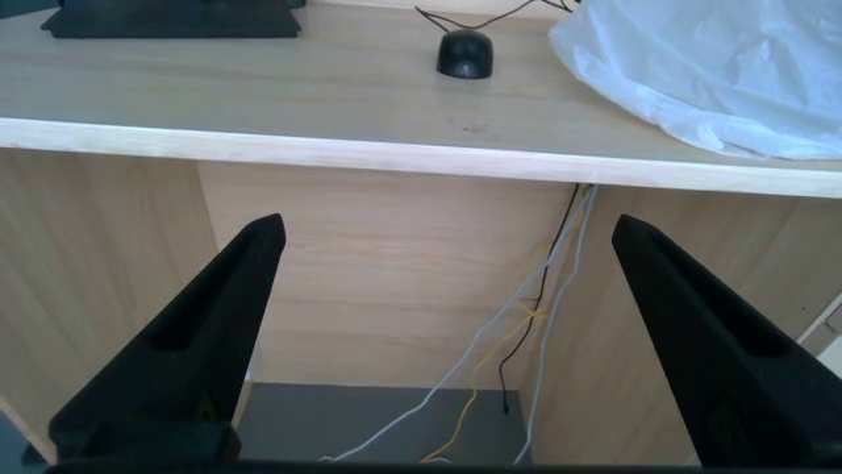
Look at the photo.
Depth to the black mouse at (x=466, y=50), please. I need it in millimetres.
Roughly 381 millimetres.
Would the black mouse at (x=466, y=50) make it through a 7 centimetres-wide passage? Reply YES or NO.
YES.
